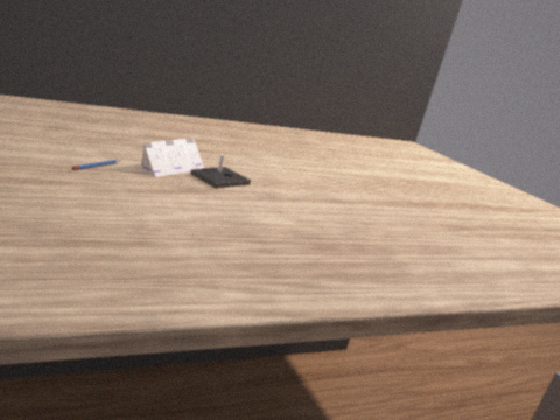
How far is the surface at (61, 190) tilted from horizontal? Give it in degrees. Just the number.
0
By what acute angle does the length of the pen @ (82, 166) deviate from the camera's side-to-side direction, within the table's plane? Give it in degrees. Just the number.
60
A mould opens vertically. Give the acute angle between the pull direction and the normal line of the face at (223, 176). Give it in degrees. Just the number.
3
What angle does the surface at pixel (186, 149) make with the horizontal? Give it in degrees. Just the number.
51
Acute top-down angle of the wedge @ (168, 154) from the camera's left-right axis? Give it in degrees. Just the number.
57
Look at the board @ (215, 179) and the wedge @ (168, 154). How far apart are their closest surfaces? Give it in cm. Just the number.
1.3
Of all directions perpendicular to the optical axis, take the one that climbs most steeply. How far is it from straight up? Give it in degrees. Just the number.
20
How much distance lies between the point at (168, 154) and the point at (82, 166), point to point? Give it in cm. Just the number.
16.5
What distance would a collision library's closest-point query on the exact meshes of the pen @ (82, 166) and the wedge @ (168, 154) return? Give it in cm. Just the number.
4.4
